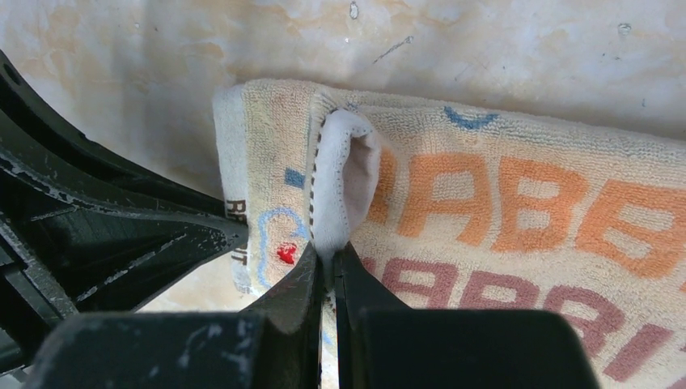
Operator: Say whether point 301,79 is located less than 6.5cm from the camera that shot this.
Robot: No.
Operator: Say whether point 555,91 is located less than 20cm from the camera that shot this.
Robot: Yes.
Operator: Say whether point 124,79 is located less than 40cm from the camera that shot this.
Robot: Yes.
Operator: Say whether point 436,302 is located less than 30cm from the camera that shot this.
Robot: Yes.
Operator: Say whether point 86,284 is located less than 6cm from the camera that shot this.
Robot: No.
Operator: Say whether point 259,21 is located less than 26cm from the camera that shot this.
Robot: Yes.
